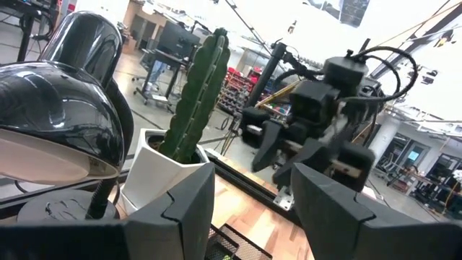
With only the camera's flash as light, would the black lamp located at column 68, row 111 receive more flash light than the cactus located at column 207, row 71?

Yes

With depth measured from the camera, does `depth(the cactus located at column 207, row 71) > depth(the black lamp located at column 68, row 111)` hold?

Yes

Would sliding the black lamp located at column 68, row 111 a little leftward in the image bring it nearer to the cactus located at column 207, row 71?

No

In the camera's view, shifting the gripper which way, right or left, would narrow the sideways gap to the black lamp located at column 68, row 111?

Left

